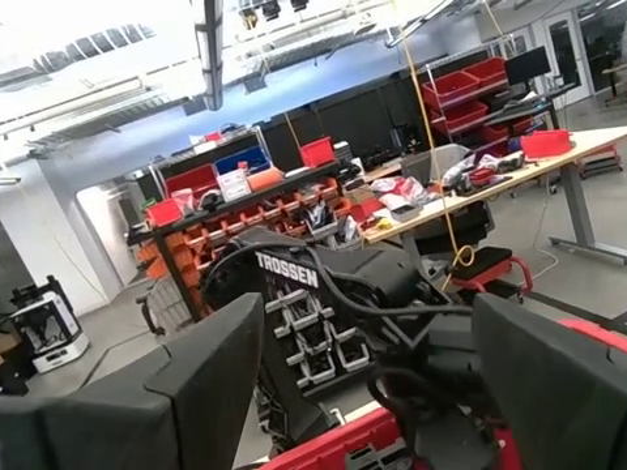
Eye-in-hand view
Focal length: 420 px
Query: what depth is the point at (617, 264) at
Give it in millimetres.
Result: 2455
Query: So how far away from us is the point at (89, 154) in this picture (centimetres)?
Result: 488.5
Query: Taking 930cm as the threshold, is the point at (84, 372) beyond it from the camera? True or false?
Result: false
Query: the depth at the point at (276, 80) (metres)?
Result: 4.947
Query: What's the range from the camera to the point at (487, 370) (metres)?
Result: 0.095
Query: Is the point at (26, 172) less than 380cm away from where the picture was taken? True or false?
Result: false
